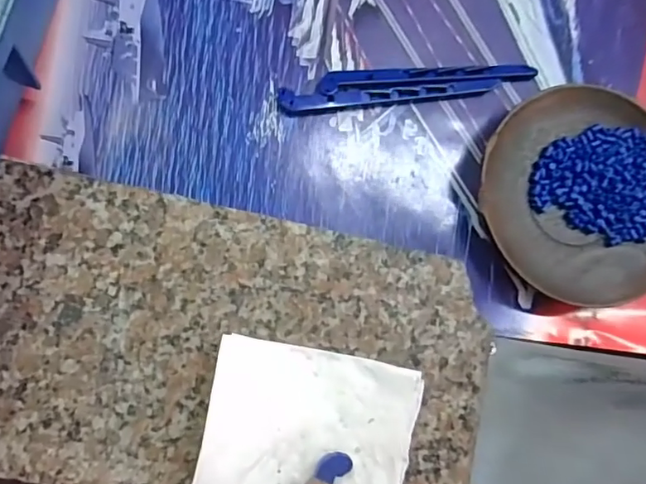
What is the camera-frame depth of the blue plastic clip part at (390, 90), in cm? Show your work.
Opposite edges: (277, 98), (536, 69)
Actual size parallel to the image plane ≈ 13.9 cm
Size in the image = sqrt((536 - 277)^2 + (98 - 69)^2) = 261 px
Focal length ≈ 510 px
Distance from the camera = focal length * actual size / size in the image = 510 * 13.9 / 261 = 27.2 cm
